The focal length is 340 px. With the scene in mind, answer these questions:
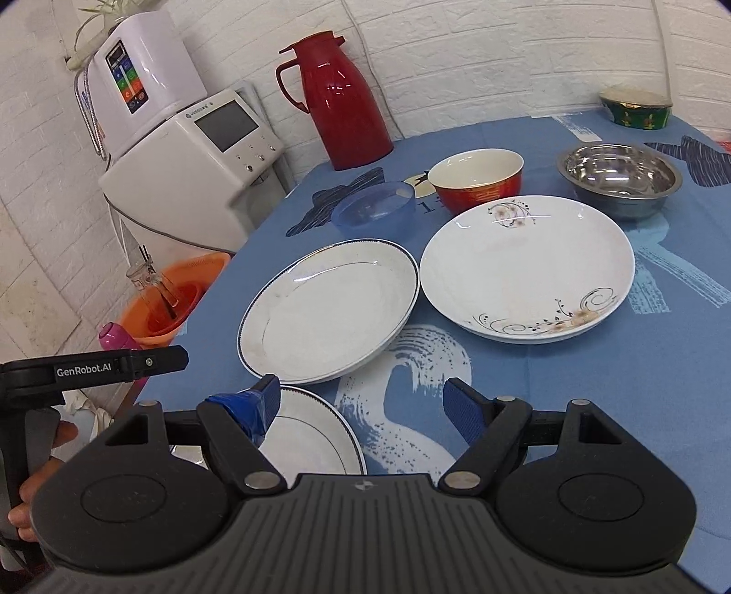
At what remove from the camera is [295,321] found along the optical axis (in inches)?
12.74

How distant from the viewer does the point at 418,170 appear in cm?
53.0

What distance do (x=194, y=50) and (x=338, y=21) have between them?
393mm

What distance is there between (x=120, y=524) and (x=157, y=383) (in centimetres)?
39.0

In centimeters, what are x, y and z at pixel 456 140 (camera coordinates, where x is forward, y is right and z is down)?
(59.2, 17.6, -30.4)

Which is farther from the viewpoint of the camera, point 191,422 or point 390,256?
point 390,256

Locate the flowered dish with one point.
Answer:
[526,283]

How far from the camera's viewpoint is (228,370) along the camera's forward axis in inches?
12.74

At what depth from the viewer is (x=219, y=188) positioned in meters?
0.635

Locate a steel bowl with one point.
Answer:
[619, 176]

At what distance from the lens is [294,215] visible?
0.570 m

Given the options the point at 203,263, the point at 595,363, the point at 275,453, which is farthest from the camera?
the point at 203,263

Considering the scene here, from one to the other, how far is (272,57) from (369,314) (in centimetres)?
69.4

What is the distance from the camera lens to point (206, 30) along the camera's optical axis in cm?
58.1

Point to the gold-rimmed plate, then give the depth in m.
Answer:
[315, 438], 0.204 m

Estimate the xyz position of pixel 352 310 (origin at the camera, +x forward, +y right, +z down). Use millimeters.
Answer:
(308, -12, 12)

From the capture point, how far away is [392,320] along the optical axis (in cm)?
27.4

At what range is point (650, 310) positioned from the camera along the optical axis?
0.193 m

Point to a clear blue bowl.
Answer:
(373, 208)

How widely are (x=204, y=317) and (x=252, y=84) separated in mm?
605

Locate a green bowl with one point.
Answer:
(638, 107)

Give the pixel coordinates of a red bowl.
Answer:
(478, 180)

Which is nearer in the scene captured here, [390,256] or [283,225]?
[390,256]
